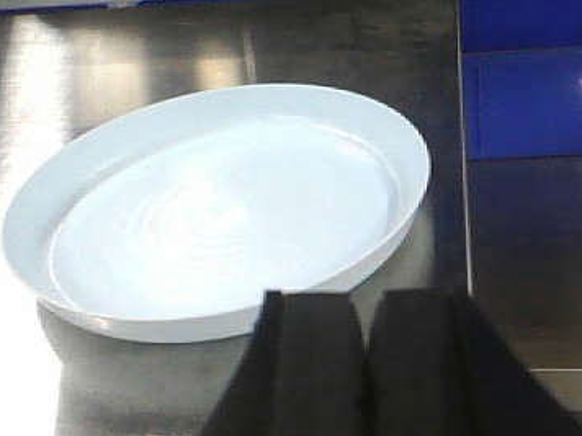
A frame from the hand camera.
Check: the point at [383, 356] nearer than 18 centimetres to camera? Yes.
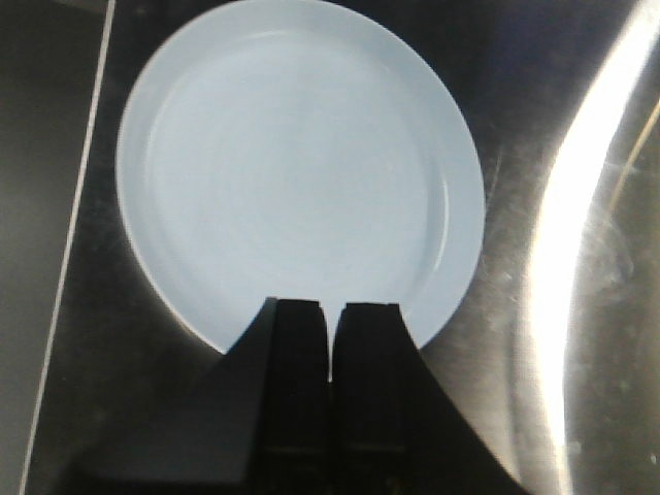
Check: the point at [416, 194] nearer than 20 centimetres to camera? No.
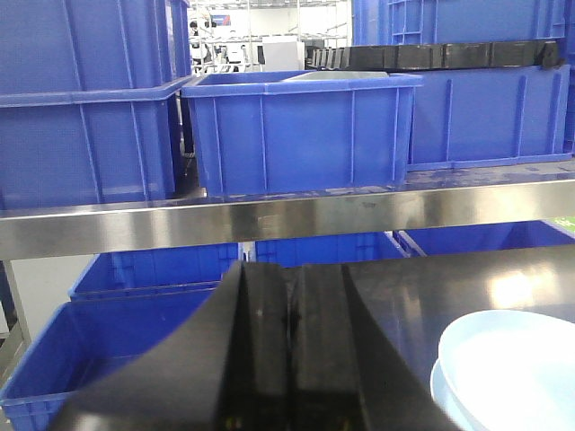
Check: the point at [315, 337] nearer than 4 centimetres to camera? No.
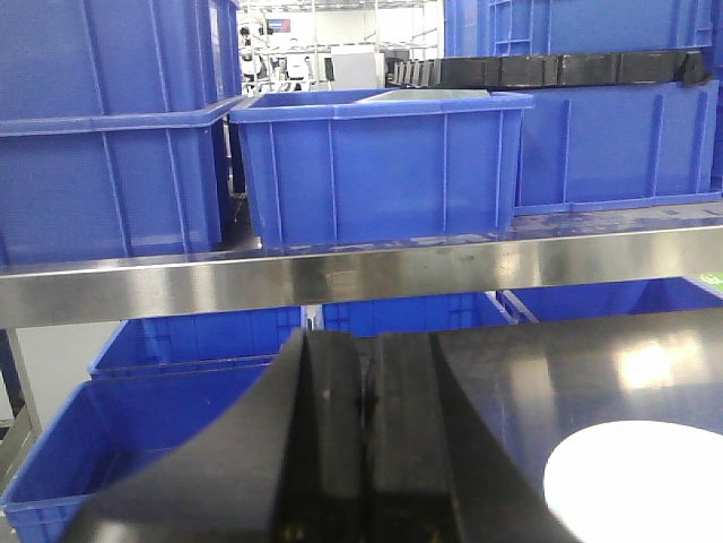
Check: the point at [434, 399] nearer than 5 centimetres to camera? No.
